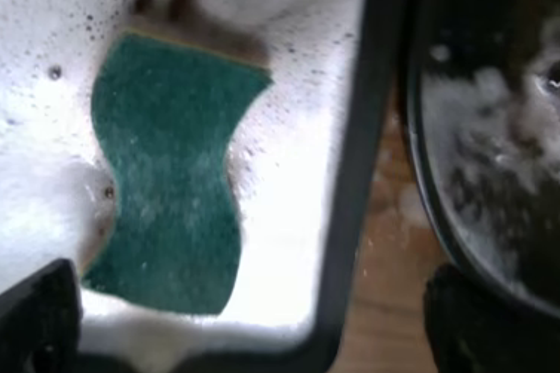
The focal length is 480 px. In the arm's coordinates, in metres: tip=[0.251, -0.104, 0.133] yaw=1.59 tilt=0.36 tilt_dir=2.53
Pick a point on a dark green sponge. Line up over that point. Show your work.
Dark green sponge: at (176, 92)
Going straight down, the gripper lands at: (193, 152)
Offset right in the image ≈ -0.007 m
Offset up in the image ≈ 0.026 m
Image right, in the arm's axes = (cos(yaw), sin(yaw)) = (cos(1.59), sin(1.59)) = (-0.019, 1.000)
Image up, in the arm's axes = (-sin(yaw), cos(yaw)) = (-1.000, -0.019)
Move = offset right × image right + offset up × image up = -0.007 × (-0.019, 1.000) + 0.026 × (-1.000, -0.019) = (-0.026, -0.007) m
Target = tip + move = (0.251, -0.104) + (-0.026, -0.007) = (0.225, -0.111) m
Distance to move = √((-0.026)² + (-0.007)²) = 0.027 m
Lined up to begin with (within 0.02 m)? 0.027 ≥ 0.02, so no
